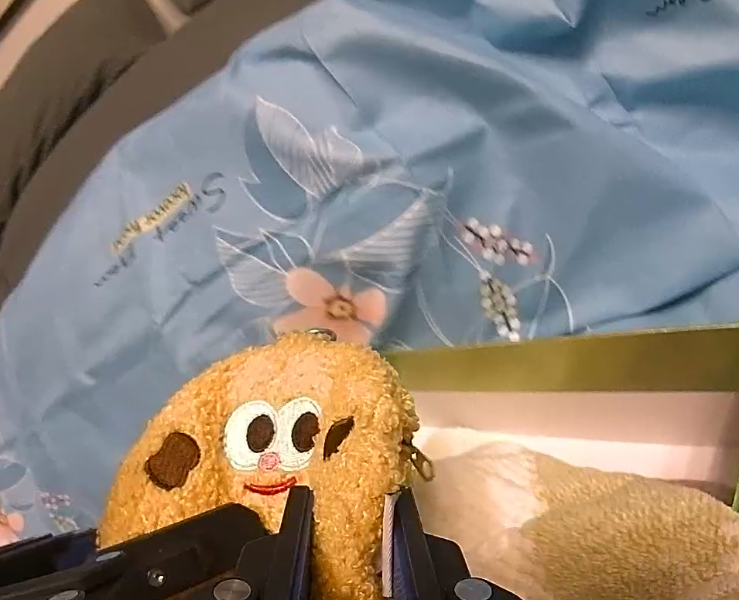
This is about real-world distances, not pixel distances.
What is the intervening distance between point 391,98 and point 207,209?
16.9 cm

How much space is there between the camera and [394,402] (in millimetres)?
124

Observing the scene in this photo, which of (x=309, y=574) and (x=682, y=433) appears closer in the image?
(x=309, y=574)

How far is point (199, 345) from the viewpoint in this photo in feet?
1.221

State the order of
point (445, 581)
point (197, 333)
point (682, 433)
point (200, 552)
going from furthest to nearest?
point (197, 333) > point (682, 433) > point (200, 552) > point (445, 581)

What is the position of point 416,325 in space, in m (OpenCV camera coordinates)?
(0.034, 0.018, 0.340)

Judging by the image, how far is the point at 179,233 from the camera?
0.379 m

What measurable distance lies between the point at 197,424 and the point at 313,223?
0.211 metres

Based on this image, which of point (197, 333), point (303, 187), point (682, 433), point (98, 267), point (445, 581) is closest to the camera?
point (445, 581)

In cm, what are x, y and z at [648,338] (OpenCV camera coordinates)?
(11.5, 1.2, 17.2)

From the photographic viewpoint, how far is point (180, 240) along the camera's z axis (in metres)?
0.378

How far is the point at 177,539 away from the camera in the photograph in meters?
0.100

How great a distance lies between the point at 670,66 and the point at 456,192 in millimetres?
205

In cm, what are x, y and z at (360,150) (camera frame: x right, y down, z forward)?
(-0.6, -10.2, 31.3)

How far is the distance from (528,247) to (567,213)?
0.038 m

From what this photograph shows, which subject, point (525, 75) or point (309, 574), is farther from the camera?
point (525, 75)

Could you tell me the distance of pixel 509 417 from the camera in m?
0.265

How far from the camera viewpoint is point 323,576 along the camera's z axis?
93 millimetres

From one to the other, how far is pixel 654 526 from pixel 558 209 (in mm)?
258

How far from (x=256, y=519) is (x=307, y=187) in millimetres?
252

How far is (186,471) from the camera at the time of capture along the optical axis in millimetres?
130

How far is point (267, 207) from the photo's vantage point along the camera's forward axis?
346 millimetres

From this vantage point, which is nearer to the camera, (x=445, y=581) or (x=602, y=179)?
(x=445, y=581)
